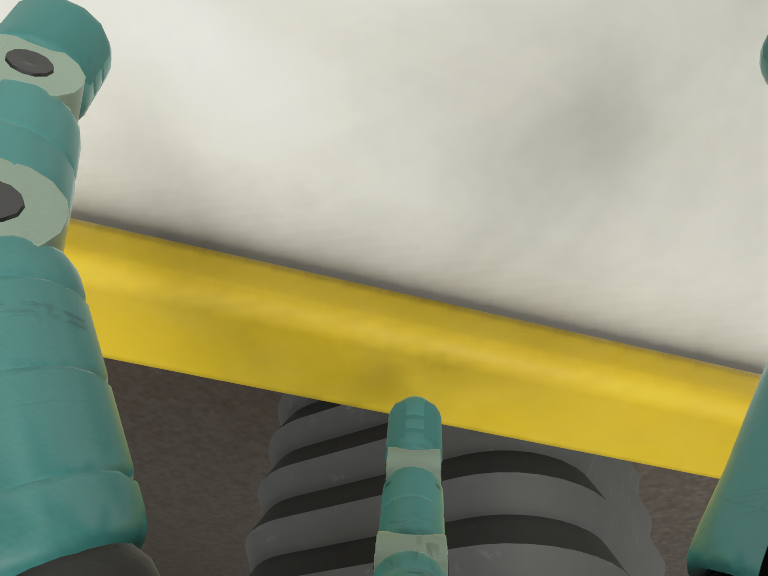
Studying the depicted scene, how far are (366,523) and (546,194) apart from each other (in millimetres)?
296

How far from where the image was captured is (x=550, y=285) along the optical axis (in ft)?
0.71

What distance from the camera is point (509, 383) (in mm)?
214

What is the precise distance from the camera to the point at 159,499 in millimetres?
2190

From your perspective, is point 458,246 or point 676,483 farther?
point 676,483

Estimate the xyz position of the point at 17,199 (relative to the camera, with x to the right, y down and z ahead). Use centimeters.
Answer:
(-4.7, -1.1, 7.0)

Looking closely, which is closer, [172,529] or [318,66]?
[318,66]

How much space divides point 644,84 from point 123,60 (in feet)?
0.52

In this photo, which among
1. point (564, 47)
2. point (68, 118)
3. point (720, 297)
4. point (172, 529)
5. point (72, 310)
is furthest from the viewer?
point (172, 529)

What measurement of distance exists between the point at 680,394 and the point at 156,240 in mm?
213

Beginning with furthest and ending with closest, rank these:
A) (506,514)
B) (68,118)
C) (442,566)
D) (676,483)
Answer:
(676,483)
(506,514)
(442,566)
(68,118)

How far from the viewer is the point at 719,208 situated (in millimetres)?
189

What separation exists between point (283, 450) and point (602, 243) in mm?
385

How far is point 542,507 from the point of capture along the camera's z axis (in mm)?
355

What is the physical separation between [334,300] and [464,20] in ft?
0.34

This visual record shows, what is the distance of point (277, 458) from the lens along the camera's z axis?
0.51 meters

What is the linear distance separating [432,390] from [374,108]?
0.365 feet

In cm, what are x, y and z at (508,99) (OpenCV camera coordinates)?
(3.8, -5.8, 16.7)

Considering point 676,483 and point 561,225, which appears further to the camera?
point 676,483

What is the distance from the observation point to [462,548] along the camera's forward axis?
1.104 ft

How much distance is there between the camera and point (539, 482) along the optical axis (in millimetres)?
361

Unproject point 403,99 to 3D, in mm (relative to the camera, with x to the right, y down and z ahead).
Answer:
(6, -58, 169)

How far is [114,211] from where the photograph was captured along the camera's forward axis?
8.09 inches
